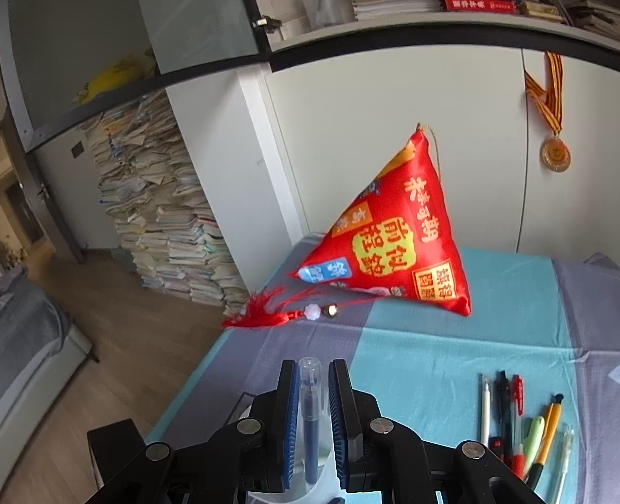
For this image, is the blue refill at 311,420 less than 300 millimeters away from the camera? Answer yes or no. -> Yes.
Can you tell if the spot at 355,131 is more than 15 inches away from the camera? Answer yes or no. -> Yes.
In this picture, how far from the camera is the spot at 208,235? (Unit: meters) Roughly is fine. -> 1.05 meters.
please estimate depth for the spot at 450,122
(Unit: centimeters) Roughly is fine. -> 48 centimeters.
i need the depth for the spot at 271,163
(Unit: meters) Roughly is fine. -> 0.66 meters.
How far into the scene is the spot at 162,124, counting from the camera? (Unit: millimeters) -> 786 millimeters.
